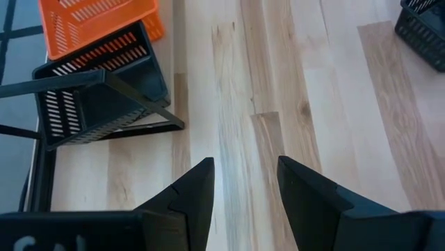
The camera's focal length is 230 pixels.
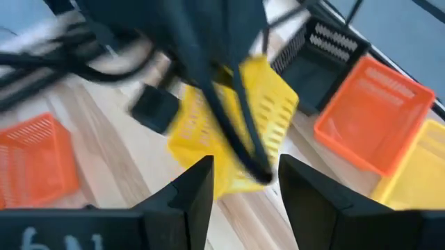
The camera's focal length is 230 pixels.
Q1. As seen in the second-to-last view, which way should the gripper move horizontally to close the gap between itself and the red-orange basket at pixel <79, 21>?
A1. left

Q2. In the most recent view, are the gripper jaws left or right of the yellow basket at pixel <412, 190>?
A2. left

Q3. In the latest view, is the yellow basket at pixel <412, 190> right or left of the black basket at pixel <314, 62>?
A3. right

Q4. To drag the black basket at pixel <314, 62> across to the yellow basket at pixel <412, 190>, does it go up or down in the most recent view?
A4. down

